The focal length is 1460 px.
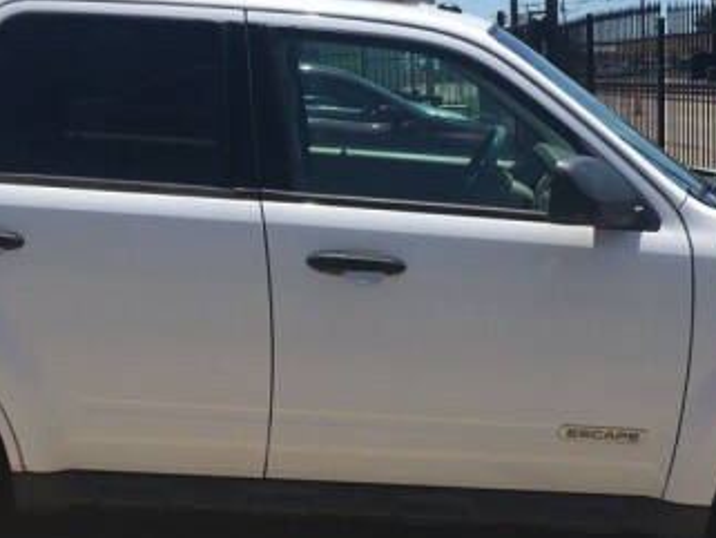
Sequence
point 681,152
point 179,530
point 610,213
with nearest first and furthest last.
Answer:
point 610,213 < point 179,530 < point 681,152

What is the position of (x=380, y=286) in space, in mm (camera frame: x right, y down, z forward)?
(63, 51, 4156)

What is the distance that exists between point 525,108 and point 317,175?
65cm

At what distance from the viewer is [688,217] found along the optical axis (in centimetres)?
423

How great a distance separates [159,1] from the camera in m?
4.37

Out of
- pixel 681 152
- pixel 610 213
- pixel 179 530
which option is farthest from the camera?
pixel 681 152

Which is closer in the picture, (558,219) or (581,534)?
(558,219)

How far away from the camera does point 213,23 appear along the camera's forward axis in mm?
4364

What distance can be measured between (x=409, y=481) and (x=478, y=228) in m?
0.77

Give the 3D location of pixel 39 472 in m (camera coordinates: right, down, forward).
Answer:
(-0.94, 0.60, 4.27)

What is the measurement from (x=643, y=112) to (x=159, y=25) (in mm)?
9945

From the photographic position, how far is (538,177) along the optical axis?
14.1 feet

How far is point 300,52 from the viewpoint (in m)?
4.40

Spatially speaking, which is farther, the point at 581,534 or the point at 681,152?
the point at 681,152

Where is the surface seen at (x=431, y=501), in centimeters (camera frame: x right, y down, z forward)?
(22, 68, 427)

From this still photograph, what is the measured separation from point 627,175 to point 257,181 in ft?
3.52

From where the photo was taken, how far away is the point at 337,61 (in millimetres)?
4504

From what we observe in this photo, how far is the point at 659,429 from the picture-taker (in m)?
4.20

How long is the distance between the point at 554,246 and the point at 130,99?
1.32 m

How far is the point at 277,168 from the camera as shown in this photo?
4.27 m

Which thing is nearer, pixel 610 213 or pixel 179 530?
pixel 610 213

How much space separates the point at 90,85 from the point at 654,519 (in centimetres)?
210

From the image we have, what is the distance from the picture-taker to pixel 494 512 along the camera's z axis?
168 inches
